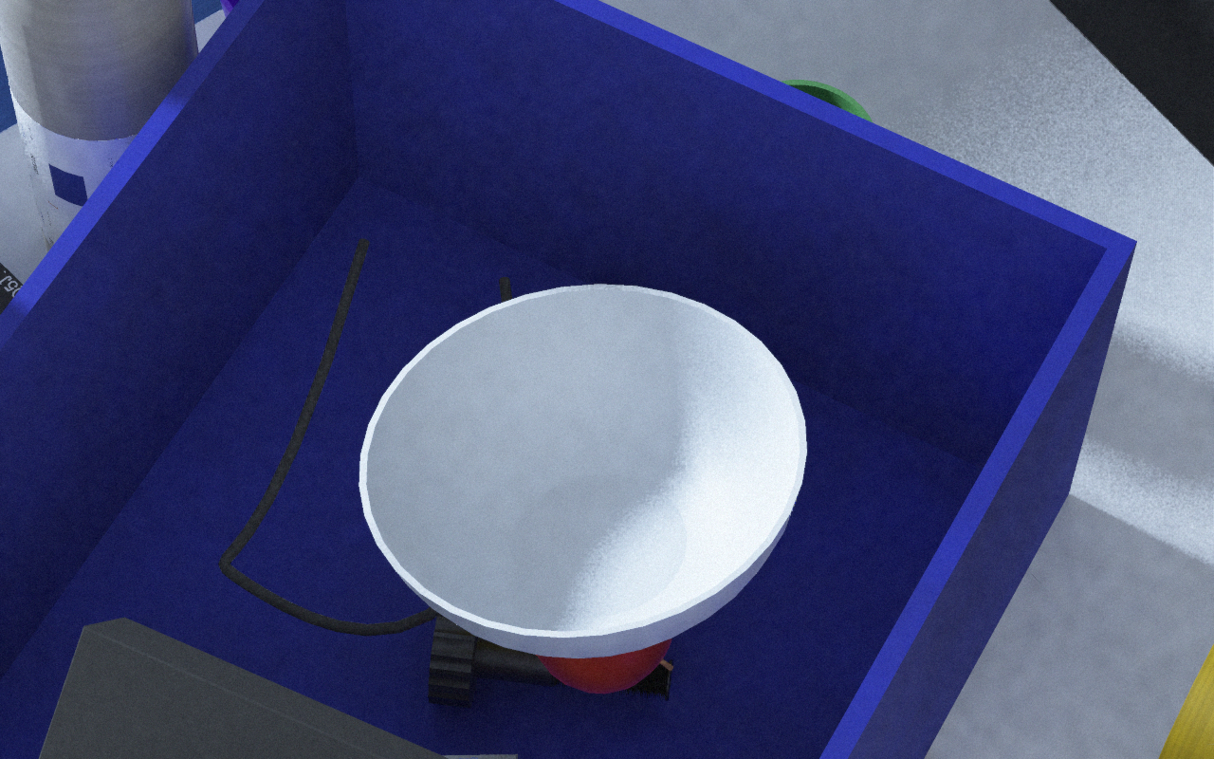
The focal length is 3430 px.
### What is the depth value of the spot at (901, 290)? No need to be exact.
roughly 1.6 m

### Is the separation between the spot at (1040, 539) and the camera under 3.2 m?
yep

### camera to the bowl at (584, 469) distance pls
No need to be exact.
roughly 1.5 m

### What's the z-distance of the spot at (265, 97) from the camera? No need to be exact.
roughly 1.6 m

